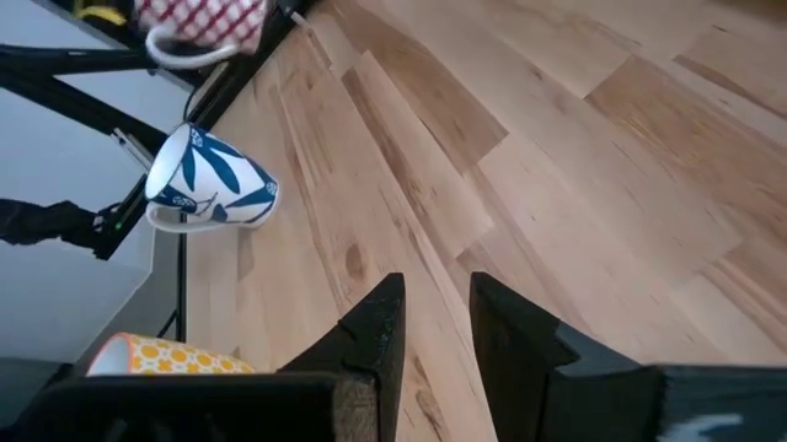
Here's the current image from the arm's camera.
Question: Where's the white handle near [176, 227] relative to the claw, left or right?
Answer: Easy: left.

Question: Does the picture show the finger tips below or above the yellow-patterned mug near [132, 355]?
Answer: The finger tips appear above the yellow-patterned mug near [132, 355] in the picture.

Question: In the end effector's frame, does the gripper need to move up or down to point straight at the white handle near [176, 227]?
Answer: For pointing at the white handle near [176, 227], the required vertical shift in the gripper frame is down.

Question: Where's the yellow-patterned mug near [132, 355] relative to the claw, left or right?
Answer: Easy: left.

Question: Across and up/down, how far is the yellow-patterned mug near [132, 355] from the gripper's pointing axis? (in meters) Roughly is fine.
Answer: It's 0.19 meters to the left and 0.12 meters down.

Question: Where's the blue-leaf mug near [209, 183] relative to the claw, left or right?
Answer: Easy: left.

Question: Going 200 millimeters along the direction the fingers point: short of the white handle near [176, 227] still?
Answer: Yes.

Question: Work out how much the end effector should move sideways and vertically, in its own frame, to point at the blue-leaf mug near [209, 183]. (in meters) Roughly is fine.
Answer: Aligning the claw with the blue-leaf mug near [209, 183] in the end effector's frame takes 0.19 meters to the left and 0.04 meters down.

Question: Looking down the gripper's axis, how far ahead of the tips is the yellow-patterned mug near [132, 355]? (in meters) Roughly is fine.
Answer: 0.12 meters.

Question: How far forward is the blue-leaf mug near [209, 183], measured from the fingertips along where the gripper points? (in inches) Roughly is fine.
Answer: 10 inches in the pointing direction.

